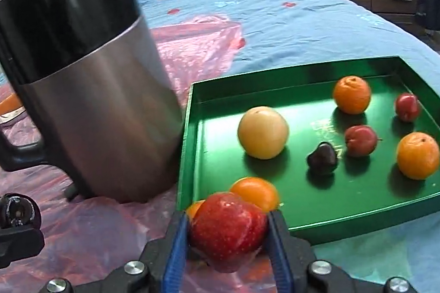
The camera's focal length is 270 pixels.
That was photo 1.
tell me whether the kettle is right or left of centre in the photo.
Left.
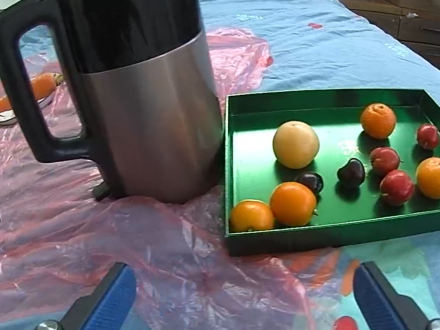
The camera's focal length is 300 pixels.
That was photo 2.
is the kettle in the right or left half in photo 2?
Left.
